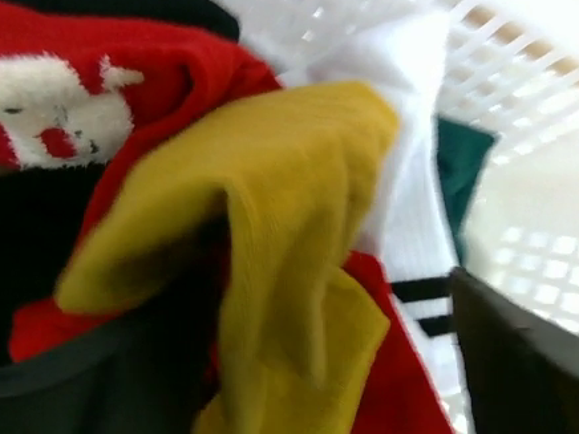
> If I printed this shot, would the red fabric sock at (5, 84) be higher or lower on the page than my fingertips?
higher
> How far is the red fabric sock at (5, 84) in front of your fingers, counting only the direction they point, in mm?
6mm
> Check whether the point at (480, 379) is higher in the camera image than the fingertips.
no
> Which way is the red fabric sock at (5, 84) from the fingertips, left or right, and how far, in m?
0.066m left
